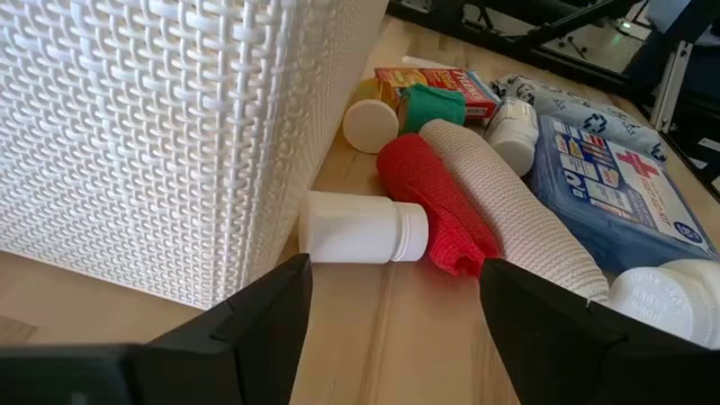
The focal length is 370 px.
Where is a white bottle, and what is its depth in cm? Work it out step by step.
Pixel: (358, 228)
Edges: (299, 227), (428, 227)
Span in the image = 428 - 299 = 129 px
Actual span ≈ 7.4 cm
Distance = focal length × actual span / span in the image = 370 × 7.4 / 129 = 21.2 cm
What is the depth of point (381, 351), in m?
0.171
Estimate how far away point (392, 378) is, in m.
0.165
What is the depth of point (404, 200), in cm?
23.8
